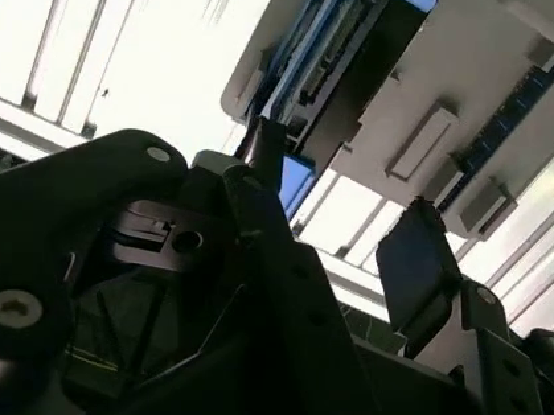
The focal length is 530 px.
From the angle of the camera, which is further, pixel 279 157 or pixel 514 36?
pixel 514 36

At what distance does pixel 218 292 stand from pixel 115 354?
1.44m

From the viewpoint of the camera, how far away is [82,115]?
1.155 feet

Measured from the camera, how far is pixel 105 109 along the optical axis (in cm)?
35.0

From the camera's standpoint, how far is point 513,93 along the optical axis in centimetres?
32.0

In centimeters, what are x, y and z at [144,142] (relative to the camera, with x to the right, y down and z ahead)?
(-2.6, -1.3, 10.6)

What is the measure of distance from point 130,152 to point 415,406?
6.8 centimetres

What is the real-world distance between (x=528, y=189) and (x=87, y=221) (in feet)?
1.15

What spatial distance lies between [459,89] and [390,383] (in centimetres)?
27.5

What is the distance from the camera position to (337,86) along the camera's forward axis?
0.17 m

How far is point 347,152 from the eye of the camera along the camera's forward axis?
1.137 ft

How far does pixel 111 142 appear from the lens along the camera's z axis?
0.332 feet

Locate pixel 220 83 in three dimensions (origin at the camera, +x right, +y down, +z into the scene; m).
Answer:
(-0.036, -0.078, 0.337)

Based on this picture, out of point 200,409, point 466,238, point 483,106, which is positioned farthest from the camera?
point 466,238

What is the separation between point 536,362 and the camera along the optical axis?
10.8 cm

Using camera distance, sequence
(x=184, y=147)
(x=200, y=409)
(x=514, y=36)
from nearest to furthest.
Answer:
(x=200, y=409) → (x=514, y=36) → (x=184, y=147)

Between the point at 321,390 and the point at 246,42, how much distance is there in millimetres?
285

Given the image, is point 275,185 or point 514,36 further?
point 514,36

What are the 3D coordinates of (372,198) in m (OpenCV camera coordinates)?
(0.068, -0.006, 0.375)

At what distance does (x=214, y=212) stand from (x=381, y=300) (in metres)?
0.34

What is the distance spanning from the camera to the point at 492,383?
8.4cm

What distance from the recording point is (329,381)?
6.9 cm

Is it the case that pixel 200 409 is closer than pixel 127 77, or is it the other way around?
pixel 200 409
